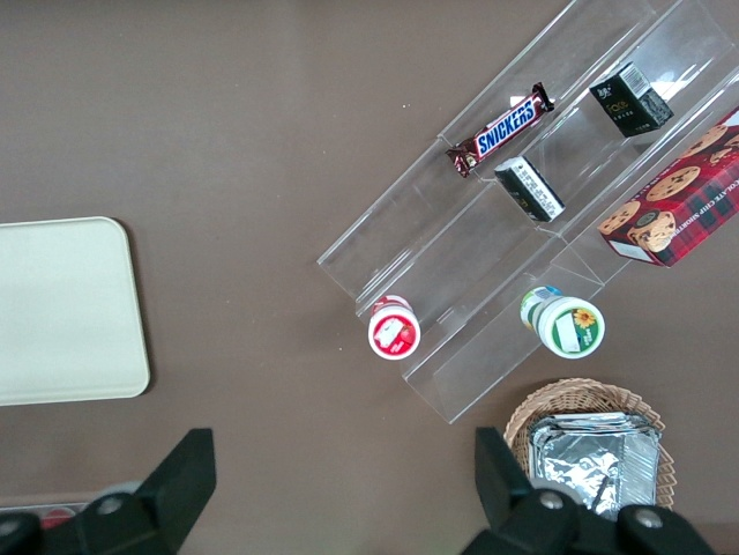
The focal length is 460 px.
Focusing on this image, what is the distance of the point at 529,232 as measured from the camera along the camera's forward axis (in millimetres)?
611

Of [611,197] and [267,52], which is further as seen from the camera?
[267,52]

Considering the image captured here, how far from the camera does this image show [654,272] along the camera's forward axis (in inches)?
24.32

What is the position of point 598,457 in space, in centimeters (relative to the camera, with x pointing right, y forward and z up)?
(28.5, 59.2, -23.5)

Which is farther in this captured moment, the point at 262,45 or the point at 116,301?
the point at 116,301

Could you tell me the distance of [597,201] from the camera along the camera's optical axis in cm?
51.1

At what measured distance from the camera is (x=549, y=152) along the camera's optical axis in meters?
0.590

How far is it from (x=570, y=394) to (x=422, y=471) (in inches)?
9.32

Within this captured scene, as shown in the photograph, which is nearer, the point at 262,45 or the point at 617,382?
the point at 262,45

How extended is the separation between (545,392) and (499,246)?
0.207 metres

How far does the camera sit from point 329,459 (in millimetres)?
669

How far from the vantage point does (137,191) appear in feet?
2.020

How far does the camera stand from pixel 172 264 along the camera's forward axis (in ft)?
2.070

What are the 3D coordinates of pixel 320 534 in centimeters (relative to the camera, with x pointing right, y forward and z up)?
(-8.4, 68.5, -38.8)

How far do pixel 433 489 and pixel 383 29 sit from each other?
63.3 centimetres

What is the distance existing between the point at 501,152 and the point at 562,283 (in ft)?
0.592

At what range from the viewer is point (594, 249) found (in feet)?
1.874

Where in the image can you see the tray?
[64, 310]
